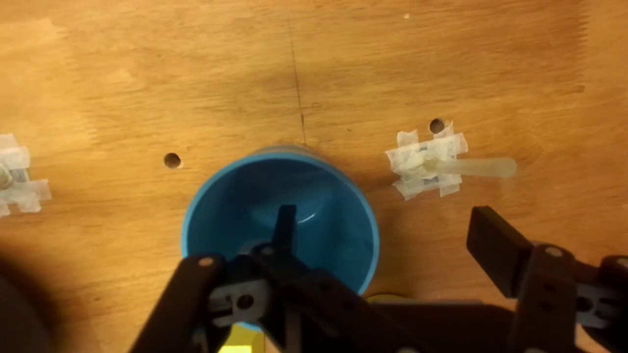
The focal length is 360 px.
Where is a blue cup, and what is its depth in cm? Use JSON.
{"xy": [282, 177], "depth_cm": 21.5}
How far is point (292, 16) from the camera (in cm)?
19.6
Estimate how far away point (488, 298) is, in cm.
25.2
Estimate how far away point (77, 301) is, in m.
0.236
